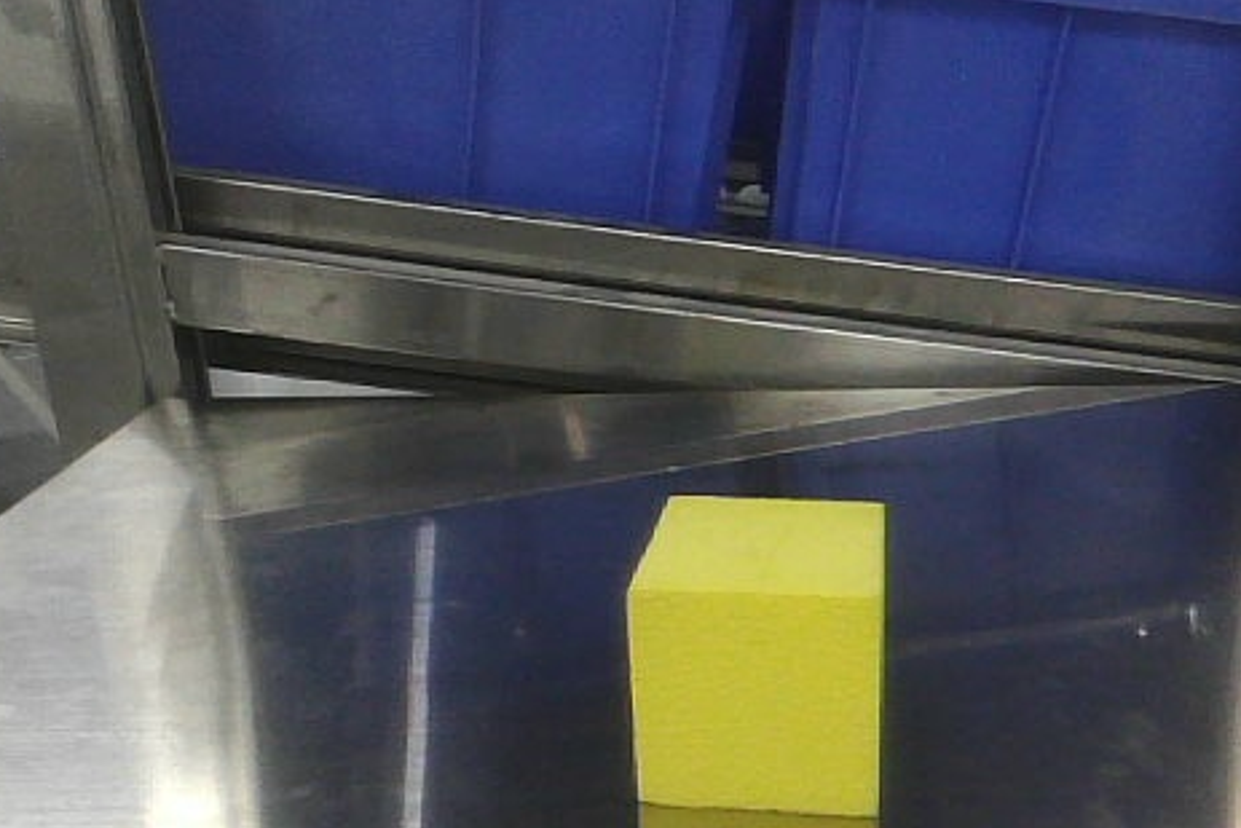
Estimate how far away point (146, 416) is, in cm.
66.4
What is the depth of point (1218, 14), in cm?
67.4
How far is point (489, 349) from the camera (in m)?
0.662
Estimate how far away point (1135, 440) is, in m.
0.757
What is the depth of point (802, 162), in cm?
71.2
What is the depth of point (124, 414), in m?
0.668
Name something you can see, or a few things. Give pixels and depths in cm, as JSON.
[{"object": "yellow foam block", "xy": [757, 623], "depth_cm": 30.7}, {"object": "stainless steel shelf rack", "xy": [398, 419], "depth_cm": 68.0}]
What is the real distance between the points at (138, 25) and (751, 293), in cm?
32.4
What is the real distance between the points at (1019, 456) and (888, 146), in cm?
18.8
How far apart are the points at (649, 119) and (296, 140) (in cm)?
19.4
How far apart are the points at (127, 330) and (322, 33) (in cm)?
19.2
